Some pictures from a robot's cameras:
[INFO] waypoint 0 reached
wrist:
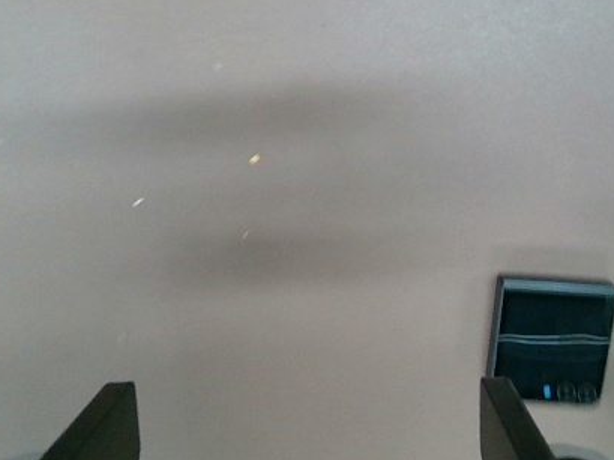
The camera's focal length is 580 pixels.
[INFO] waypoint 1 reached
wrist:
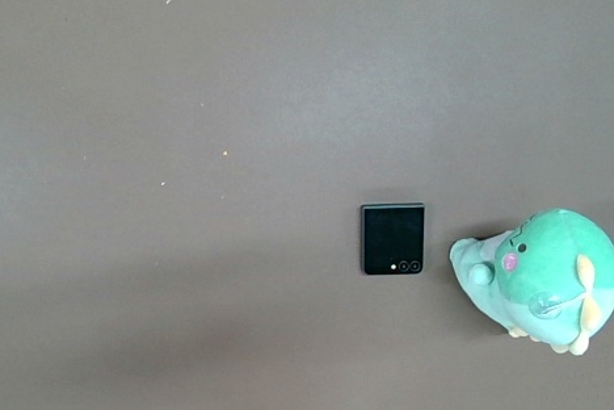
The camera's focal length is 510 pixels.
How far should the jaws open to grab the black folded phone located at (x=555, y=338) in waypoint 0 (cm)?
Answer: Around 8 centimetres, I'd say.
